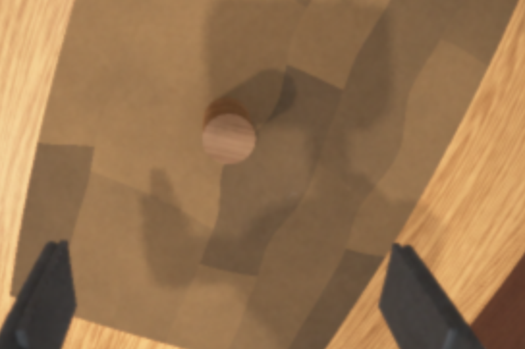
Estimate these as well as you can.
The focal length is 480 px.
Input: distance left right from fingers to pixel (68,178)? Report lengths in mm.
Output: Left 85mm
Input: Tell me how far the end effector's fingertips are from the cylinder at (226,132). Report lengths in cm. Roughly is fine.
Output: 11cm
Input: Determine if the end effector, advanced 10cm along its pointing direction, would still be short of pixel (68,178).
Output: Yes
